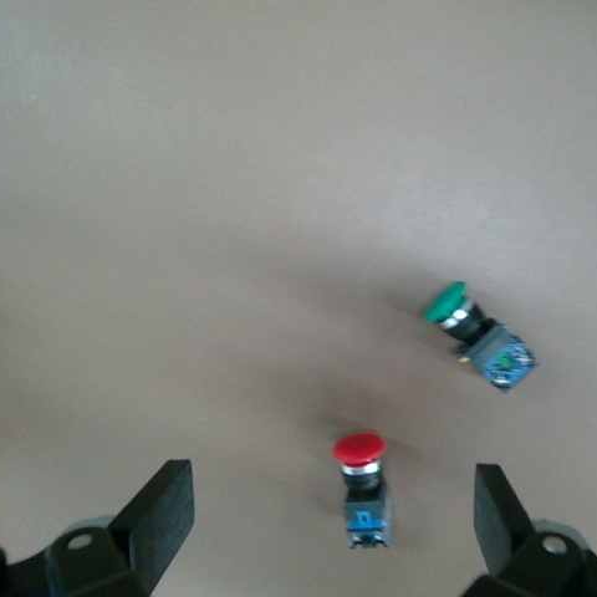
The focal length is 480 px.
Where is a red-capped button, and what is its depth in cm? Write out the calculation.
Pixel: (360, 448)
Opposite edges: (335, 457), (383, 441)
Size in pixels = √((383 − 335)² + (457 − 441)²) = 51 px
Real size ≈ 3.7 cm
Distance from the camera = focal length × real size ÷ size in pixels = 480 × 3.7 ÷ 51 = 34.8 cm
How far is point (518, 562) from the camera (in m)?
0.10
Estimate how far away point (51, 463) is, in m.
0.41
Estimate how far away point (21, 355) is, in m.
0.40
